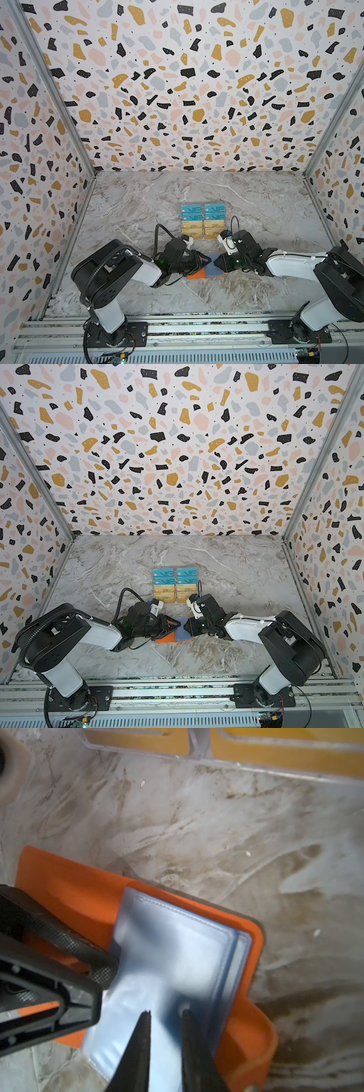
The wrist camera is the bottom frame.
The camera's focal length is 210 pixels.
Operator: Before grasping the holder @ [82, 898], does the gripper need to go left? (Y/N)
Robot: Y.
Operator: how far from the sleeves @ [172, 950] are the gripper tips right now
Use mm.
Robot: Distance is 30 mm.
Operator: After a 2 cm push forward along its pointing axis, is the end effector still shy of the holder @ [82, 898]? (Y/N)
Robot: Y.
